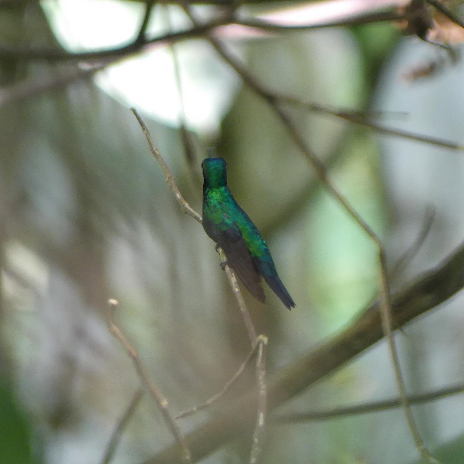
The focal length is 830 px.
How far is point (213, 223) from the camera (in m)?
0.42
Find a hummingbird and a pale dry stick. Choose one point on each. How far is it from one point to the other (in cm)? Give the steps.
Hummingbird: pixel (237, 234), depth ≈ 43.0 cm
Pale dry stick: pixel (241, 303), depth ≈ 40.6 cm
Gap across the image ≈ 3.4 cm
Depth gap = 43.0 - 40.6 = 2.4 cm
Straight-line distance = √(gap across the image² + depth gap²) = √(3.4² + 2.4²) = 4.2 cm
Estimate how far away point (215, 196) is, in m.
0.42
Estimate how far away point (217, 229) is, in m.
0.42
